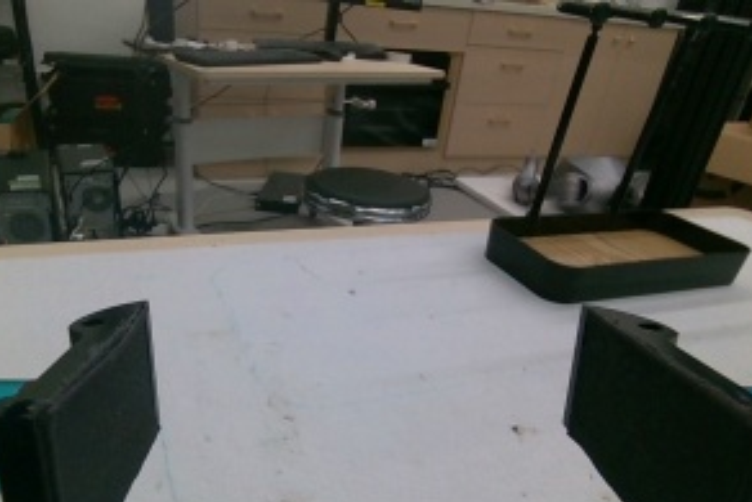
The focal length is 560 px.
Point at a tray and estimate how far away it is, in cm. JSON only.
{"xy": [554, 266], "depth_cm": 39.7}
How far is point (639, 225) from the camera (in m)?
0.526
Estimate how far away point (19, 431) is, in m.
0.062
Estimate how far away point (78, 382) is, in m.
0.070
